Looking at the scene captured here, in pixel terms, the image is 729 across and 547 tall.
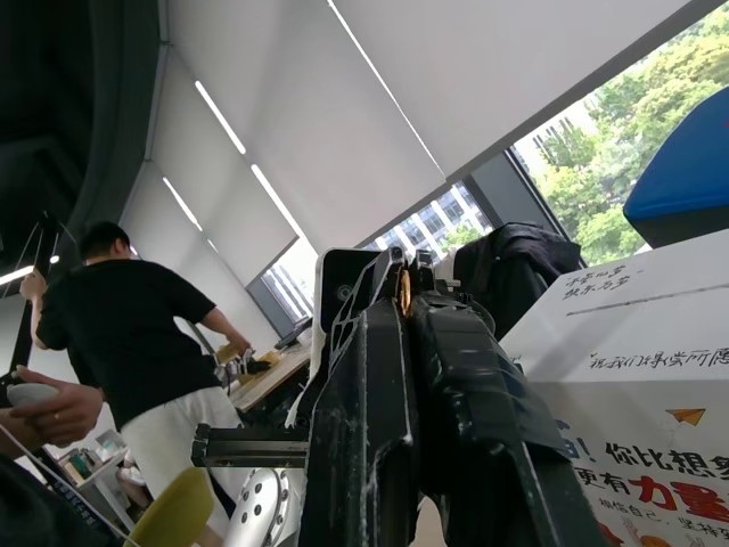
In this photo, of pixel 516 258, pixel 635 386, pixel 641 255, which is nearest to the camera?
pixel 635 386

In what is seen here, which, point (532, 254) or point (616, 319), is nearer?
point (616, 319)

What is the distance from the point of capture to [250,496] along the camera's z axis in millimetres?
264

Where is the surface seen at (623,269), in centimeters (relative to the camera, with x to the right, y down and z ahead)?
(15.0, -0.3, 25.2)

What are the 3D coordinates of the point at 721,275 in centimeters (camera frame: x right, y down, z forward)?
(15.3, 0.0, 18.7)

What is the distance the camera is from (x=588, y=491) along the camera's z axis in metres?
0.219

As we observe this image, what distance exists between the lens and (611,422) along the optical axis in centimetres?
18.5

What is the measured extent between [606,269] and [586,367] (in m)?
0.098

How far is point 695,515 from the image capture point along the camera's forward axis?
17.5cm

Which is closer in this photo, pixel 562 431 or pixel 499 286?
pixel 562 431

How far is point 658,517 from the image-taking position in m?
0.191

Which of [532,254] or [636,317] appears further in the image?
[532,254]

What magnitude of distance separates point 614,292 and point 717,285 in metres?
0.053

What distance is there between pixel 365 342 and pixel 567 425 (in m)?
0.177

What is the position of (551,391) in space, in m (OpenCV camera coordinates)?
(0.088, 0.053, 0.204)

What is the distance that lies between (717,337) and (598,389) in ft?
0.149

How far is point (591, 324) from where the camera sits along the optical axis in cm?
22.1

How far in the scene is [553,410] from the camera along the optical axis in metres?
0.209

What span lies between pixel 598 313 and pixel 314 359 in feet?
0.473

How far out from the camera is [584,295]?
10.00 inches

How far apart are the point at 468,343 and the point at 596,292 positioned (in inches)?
8.42

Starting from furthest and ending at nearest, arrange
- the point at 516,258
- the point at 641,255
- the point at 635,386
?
the point at 516,258
the point at 641,255
the point at 635,386

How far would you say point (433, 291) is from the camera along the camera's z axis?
101 mm
